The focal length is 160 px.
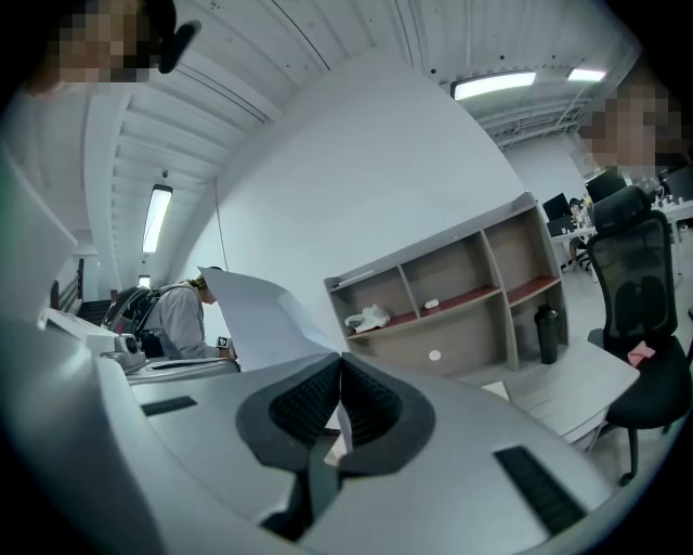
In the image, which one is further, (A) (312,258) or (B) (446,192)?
(A) (312,258)

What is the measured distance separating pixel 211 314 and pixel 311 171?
1.66 meters

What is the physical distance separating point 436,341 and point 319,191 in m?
0.93

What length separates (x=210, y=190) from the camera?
4.691 feet

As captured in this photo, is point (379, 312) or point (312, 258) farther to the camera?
point (312, 258)

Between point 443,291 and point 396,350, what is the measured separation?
0.34m

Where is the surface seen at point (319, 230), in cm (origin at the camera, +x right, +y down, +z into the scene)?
(-13.5, -23.4, 82.8)

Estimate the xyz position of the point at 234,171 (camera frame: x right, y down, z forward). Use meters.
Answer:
(-1.041, -0.968, 1.205)

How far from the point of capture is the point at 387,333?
0.71 metres

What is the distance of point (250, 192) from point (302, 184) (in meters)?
0.54

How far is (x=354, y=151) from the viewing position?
2.384 ft

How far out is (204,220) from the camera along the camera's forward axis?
4.865 feet

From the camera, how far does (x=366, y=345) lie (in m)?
0.76

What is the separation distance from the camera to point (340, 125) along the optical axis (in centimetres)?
75.1

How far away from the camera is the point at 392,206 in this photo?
26.41 inches

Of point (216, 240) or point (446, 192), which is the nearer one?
point (446, 192)

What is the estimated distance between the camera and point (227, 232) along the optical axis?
122.8cm

